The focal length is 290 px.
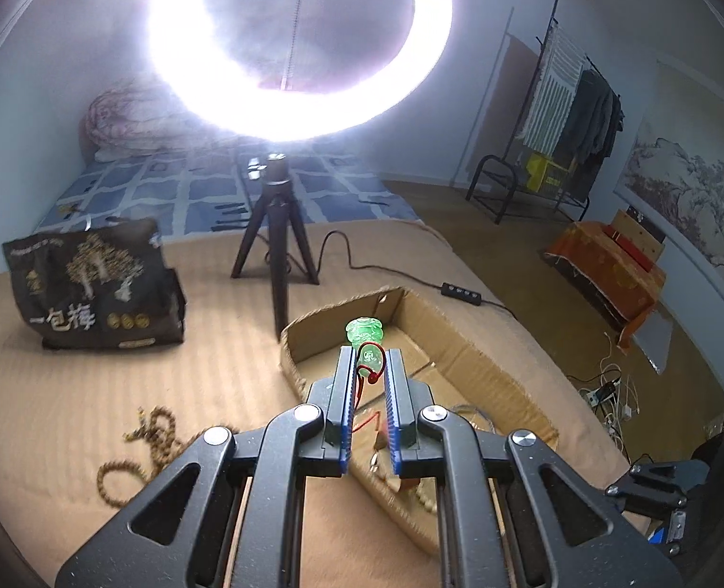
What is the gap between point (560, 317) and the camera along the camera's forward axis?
106.8 cm

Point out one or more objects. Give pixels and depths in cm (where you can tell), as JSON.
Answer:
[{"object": "cardboard box", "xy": [467, 358], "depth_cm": 30.2}, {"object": "ring light", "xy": [301, 59]}]

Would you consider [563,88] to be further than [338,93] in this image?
Yes

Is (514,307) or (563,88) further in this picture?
(563,88)

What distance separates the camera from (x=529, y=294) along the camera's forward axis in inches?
44.88

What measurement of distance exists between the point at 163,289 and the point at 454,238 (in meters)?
1.333

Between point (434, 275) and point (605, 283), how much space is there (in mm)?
1321

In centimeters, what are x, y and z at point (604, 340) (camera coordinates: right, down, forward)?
(114.2, 23.7, 102.3)

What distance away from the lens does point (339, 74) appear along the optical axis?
0.657 feet

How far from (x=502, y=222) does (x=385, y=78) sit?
180.1 cm

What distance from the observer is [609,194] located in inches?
81.58

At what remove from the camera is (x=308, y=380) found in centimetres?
28.7

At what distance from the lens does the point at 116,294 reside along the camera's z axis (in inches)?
8.54

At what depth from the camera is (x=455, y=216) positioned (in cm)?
158.9

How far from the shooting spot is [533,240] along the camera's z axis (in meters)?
1.644

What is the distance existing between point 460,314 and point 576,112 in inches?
83.20

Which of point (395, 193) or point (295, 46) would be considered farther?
point (395, 193)

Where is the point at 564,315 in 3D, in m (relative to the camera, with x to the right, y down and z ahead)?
(0.911, 0.105, 1.090)
